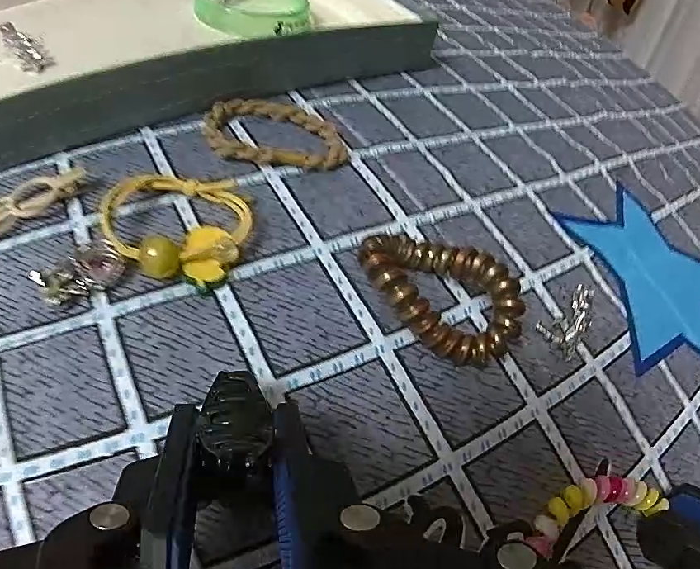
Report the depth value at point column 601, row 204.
About 25.2 centimeters from the camera.
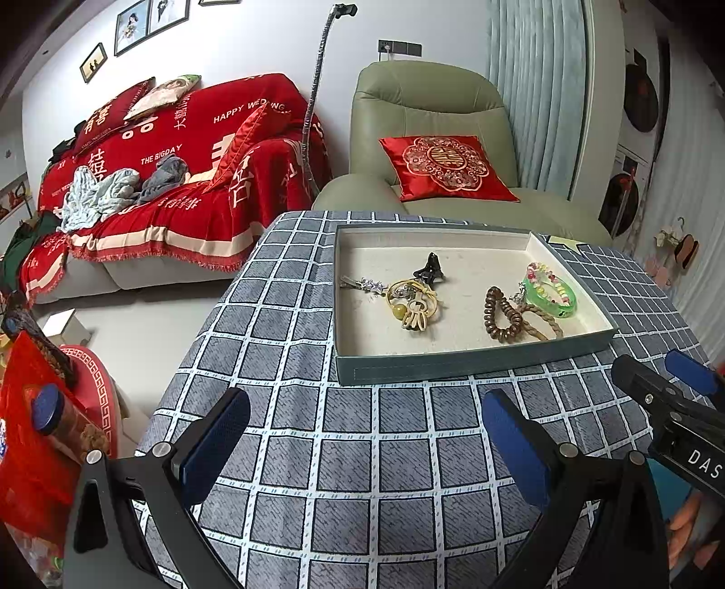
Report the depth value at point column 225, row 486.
About 14.2 centimeters from the camera.
